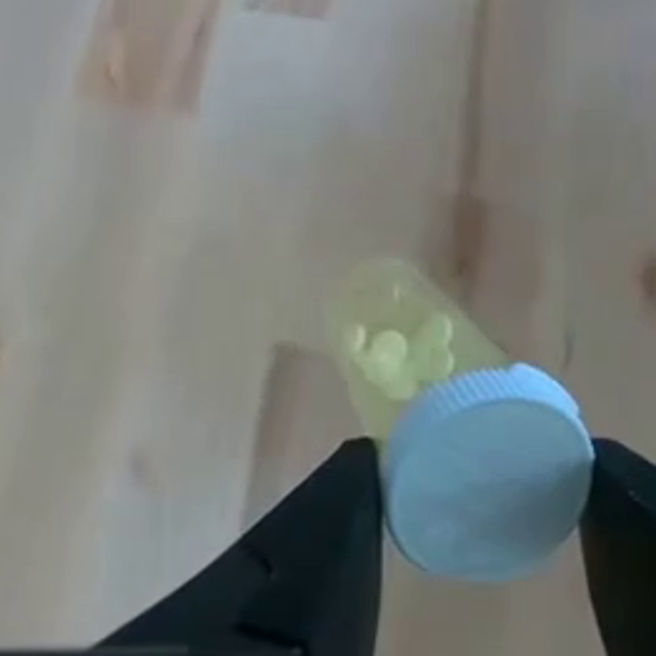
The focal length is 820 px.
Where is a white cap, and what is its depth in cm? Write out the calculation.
Pixel: (492, 451)
Edge pixels: (384, 471), (592, 471)
Size in pixels = 592 − 384 = 208 px
True size ≈ 2.4 cm
Depth = focal length × true size ÷ size in pixels = 820 × 2.4 ÷ 208 = 9.5 cm
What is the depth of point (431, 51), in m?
0.31
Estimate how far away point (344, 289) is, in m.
0.28
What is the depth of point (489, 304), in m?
0.28
